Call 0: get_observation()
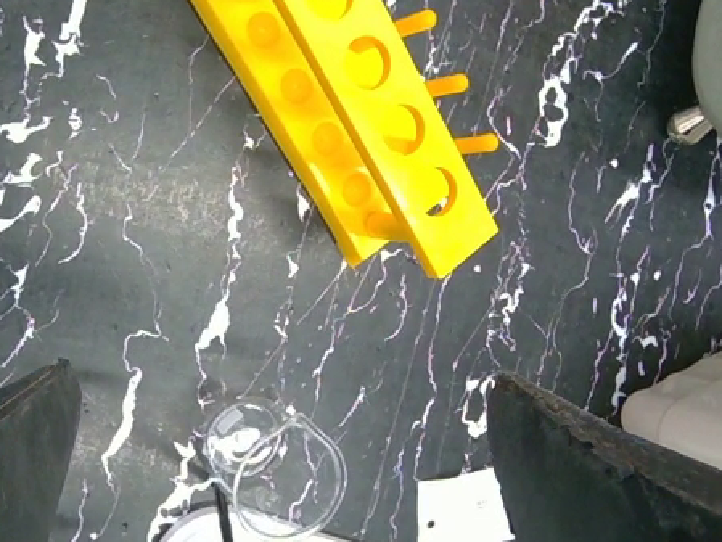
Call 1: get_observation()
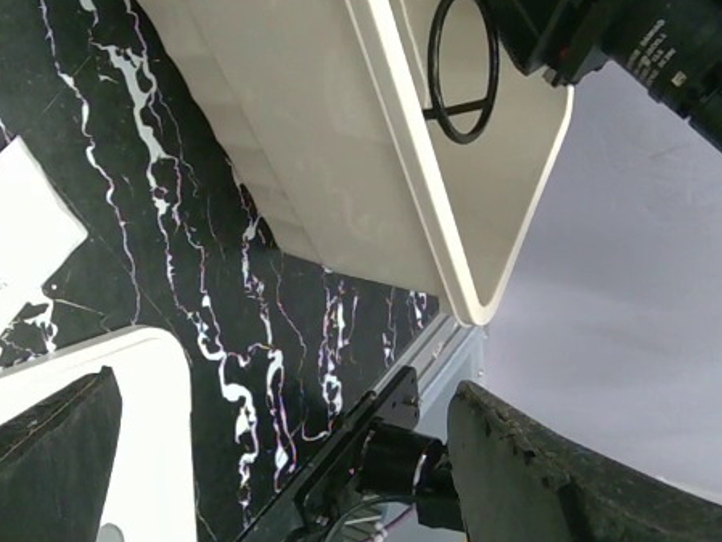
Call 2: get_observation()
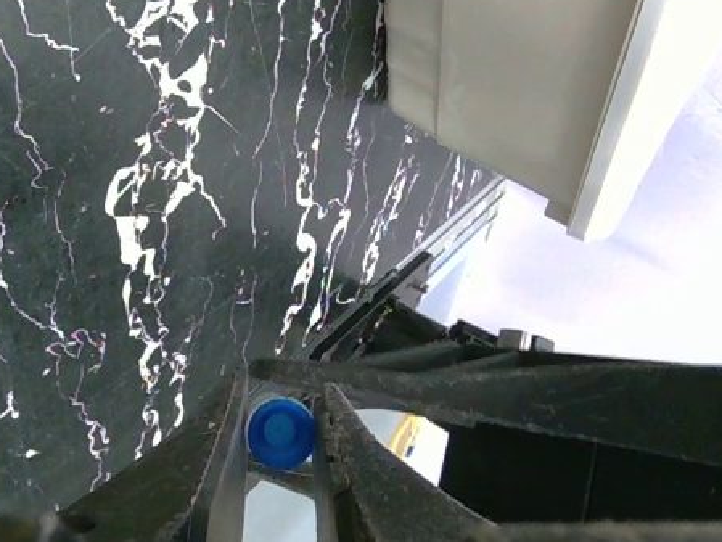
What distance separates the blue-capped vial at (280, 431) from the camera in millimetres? Roughly 126 millimetres.
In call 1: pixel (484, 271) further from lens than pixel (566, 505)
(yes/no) yes
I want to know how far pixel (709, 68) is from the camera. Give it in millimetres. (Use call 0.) About 459 millimetres.
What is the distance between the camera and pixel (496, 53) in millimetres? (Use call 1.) Depth: 410 millimetres.
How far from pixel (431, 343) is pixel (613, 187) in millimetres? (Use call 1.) Roughly 232 millimetres.
